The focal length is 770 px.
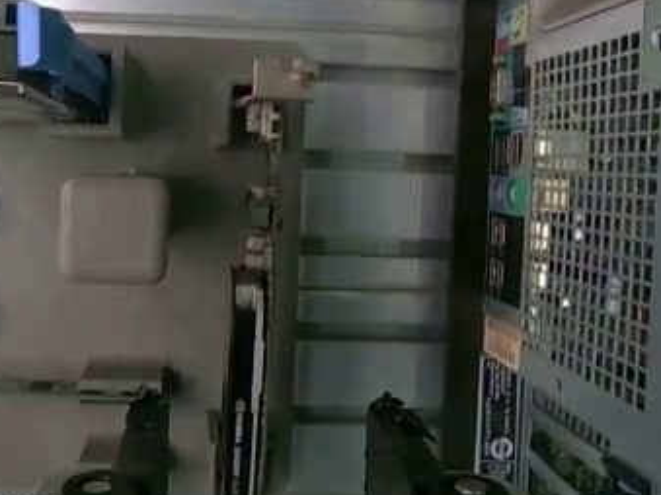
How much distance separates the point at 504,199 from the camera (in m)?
0.34

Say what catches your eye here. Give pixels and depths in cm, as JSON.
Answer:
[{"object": "gpu", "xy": [248, 375], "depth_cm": 27.8}]

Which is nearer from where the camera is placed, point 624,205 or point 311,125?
point 624,205

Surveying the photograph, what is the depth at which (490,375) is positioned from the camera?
1.184ft

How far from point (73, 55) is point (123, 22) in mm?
125

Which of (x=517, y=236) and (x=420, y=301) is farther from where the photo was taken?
(x=420, y=301)

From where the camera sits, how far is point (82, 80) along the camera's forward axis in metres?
0.25

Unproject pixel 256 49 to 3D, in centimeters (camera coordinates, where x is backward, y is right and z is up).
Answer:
(-33.9, -3.3, 8.9)

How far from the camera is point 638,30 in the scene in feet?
0.77

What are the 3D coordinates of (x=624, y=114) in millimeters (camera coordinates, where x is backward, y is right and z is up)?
(-243, 89, 41)

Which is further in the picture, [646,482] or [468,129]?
[468,129]

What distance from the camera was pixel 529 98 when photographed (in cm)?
31.0

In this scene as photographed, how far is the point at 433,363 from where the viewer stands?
37.3cm

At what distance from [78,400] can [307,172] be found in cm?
14.3

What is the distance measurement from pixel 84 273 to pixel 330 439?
0.650ft

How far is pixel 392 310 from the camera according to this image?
368mm

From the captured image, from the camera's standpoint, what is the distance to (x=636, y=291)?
23.8cm

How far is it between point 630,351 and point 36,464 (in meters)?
0.25
